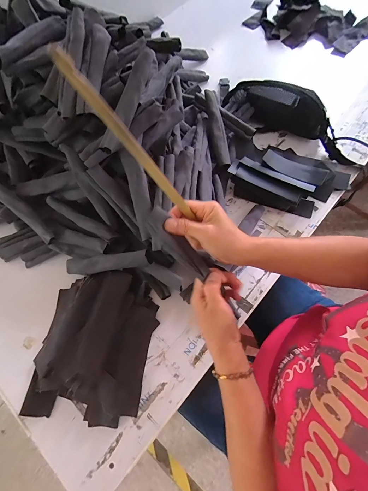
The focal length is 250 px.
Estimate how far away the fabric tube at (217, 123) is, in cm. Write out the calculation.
Edges: (208, 89), (224, 167)
Actual size ≈ 18.9 cm
Apparent size = √((224 - 208)² + (167 - 89)²) = 80 px
Distance from the camera = focal length · actual size / apparent size = 250 · 18.9 / 80 = 59.1 cm
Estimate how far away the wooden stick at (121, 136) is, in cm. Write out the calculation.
Edges: (50, 45), (188, 218)
Actual size ≈ 25.5 cm
Apparent size = √((188 - 50)² + (218 - 45)²) = 221 px
Distance from the camera = focal length · actual size / apparent size = 250 · 25.5 / 221 = 28.8 cm
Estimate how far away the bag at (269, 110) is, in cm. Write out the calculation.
Edges: (222, 100), (328, 125)
Actual size ≈ 29.5 cm
Apparent size = √((328 - 222)² + (125 - 100)²) = 109 px
Distance from the camera = focal length · actual size / apparent size = 250 · 29.5 / 109 = 67.7 cm
